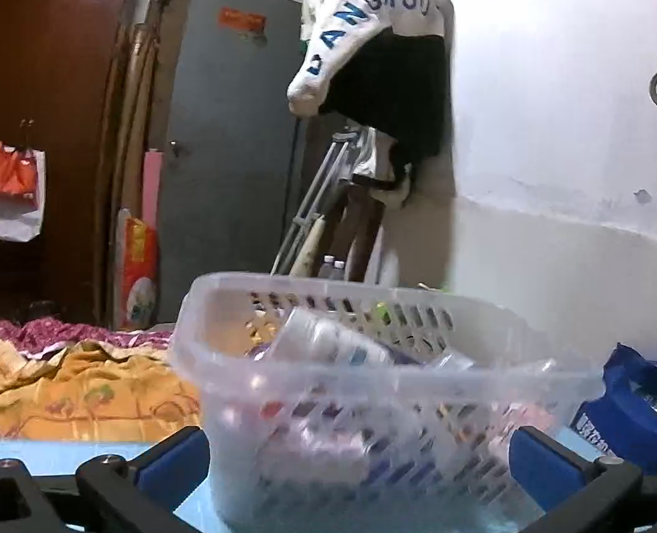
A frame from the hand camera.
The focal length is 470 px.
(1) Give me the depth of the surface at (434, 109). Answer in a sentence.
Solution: The distance from the camera to the surface at (434, 109) is 4 ft.
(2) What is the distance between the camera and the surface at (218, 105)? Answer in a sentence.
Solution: From the look of it, the surface at (218, 105) is 8 ft from the camera.
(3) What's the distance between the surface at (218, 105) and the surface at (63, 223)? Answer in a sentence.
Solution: The surface at (218, 105) and the surface at (63, 223) sit about 3 ft from each other.
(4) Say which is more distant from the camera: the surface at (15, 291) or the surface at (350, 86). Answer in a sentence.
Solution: Of the surface at (15, 291) and the surface at (350, 86), the camera is farther from the surface at (15, 291).
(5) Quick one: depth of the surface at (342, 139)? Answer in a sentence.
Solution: From the lens, the surface at (342, 139) is about 6 ft away.
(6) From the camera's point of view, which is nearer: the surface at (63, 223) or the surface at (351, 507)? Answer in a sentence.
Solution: Out of the surface at (63, 223) and the surface at (351, 507), closest to the camera is the surface at (351, 507).
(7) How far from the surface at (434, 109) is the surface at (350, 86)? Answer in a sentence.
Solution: distance from the surface at (350, 86) to the surface at (434, 109) is roughly 1 ft
